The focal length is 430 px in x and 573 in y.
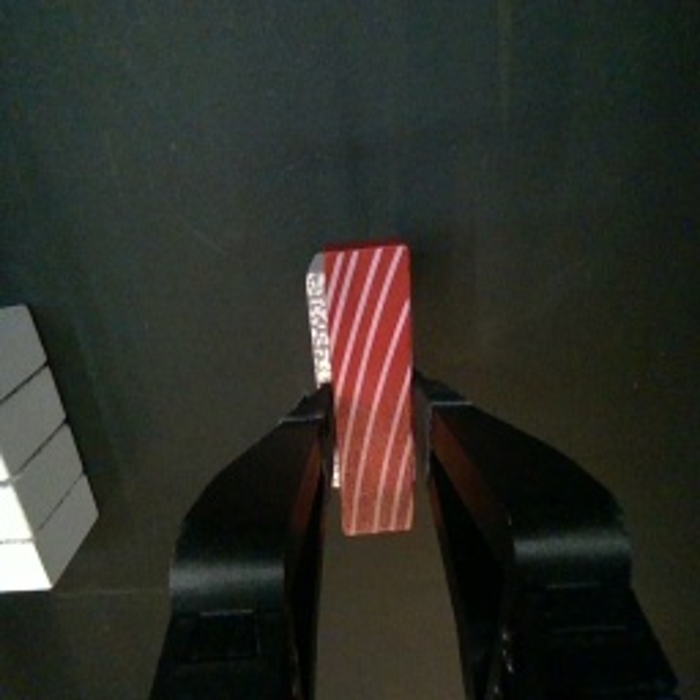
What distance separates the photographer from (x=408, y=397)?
131mm

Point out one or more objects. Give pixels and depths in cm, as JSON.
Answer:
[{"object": "rice", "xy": [28, 452], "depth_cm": 18.2}, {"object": "salmon", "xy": [370, 384], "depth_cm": 13.0}]

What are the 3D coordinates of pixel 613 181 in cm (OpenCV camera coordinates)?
(9.1, -4.3, 14.8)

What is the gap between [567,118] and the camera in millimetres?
144

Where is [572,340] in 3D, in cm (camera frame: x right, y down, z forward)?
(8.6, -0.2, 16.6)

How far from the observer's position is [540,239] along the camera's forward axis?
0.157m

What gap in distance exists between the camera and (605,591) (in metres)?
0.070

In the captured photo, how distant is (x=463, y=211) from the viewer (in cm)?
15.7

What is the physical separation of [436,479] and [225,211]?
11.0 cm

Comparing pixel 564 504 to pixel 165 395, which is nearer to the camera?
pixel 564 504

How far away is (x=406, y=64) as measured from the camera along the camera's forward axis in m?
0.146

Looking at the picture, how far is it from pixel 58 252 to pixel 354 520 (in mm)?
151

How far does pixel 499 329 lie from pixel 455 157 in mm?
53

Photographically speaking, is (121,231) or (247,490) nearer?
(247,490)

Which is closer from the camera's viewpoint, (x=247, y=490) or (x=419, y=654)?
(x=247, y=490)

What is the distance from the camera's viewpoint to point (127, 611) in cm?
24.5

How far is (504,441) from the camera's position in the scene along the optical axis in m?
0.095

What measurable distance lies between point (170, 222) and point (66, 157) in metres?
0.044
